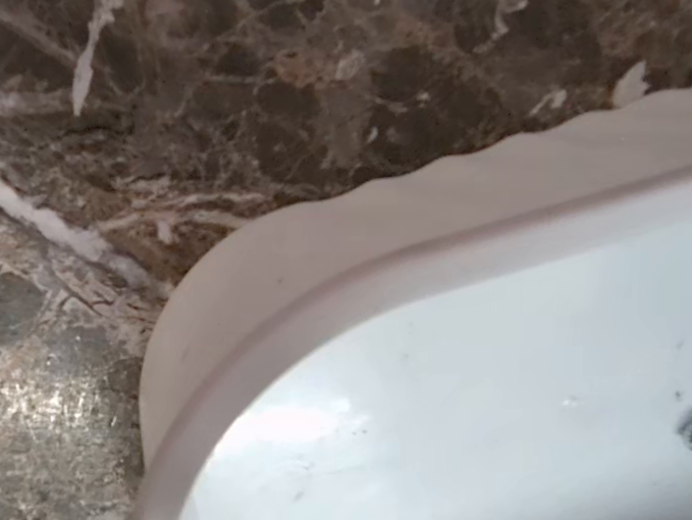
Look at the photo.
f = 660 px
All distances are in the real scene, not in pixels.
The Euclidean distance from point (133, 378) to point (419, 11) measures 9.5 centimetres.
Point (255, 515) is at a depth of 17.3 centimetres.
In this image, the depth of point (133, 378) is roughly 14.9 centimetres.
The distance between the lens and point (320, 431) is 17.3 centimetres.
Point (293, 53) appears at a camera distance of 14.4 centimetres.
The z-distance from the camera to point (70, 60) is 12.4 centimetres.
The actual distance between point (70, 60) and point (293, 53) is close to 4.6 centimetres.
